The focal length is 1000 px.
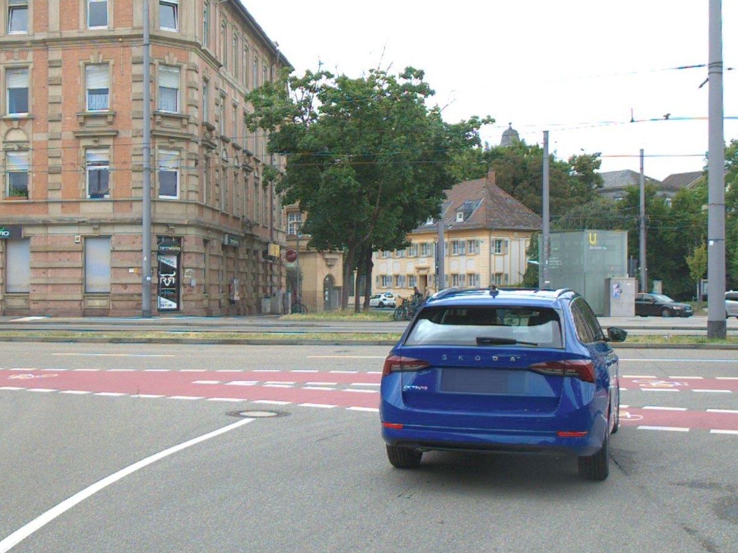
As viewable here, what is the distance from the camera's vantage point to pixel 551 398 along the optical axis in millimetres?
7096

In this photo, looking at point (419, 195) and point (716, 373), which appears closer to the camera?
point (716, 373)

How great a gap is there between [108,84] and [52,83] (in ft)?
8.16

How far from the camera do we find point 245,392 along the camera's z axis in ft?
45.9

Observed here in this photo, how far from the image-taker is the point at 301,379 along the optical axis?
1580cm

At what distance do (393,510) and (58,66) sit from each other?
39703 millimetres

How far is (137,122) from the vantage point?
139ft

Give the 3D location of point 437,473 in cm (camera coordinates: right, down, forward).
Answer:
(54, 149, 796)

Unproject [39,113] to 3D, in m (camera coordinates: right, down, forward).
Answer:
(-14.47, -6.86, 42.87)

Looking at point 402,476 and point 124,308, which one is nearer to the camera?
point 402,476

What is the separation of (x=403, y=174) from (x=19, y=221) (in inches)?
665

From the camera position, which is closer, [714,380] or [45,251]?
[714,380]

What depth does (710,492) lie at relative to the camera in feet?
24.6

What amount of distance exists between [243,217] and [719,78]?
33.7 metres

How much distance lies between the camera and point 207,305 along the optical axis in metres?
46.3

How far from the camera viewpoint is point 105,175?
1684 inches

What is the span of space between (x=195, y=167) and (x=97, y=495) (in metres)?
37.7

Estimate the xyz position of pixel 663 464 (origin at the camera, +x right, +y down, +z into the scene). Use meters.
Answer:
(2.47, 1.51, 8.62)

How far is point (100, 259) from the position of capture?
4269 centimetres

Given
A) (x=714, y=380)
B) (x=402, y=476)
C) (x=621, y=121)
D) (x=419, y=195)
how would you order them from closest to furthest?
(x=402, y=476) < (x=714, y=380) < (x=621, y=121) < (x=419, y=195)

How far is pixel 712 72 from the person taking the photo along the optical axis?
78.2 feet

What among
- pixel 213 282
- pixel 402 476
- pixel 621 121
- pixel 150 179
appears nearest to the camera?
pixel 402 476

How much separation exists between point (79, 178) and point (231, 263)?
10979 millimetres
